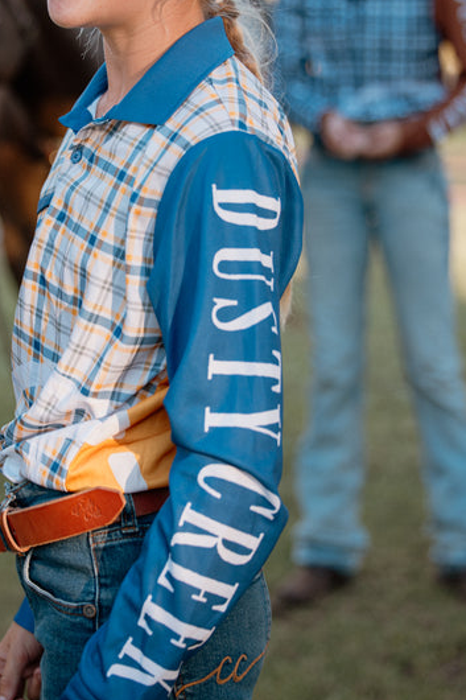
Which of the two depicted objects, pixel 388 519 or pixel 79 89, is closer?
pixel 79 89

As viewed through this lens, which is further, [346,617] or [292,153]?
[346,617]

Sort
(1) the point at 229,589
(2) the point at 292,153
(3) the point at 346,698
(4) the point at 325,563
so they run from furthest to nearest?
(4) the point at 325,563 > (3) the point at 346,698 > (2) the point at 292,153 > (1) the point at 229,589

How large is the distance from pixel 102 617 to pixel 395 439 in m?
3.89

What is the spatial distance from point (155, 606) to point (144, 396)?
0.25 m

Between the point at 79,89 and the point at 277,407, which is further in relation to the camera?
the point at 79,89

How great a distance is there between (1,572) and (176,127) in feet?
9.57

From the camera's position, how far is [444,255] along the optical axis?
130 inches

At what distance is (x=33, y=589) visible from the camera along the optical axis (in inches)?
49.8

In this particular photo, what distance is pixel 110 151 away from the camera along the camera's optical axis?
1191 mm

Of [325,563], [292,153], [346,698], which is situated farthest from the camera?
[325,563]

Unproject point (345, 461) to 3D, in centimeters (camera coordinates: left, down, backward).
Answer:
(-37, 37, -350)

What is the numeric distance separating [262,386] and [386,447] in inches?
153

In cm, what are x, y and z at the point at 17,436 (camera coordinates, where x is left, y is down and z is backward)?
(26, 10, -125)

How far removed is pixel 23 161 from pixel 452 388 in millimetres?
1635

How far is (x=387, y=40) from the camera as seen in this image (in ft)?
10.5

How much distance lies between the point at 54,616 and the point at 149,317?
386 mm

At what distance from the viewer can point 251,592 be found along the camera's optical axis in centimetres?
127

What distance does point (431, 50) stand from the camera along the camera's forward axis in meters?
3.26

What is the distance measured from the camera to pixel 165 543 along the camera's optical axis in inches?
41.6

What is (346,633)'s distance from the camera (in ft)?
10.8

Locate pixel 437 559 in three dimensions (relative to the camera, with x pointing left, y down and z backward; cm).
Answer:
(-68, 69, -351)

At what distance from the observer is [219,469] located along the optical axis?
1.05 metres
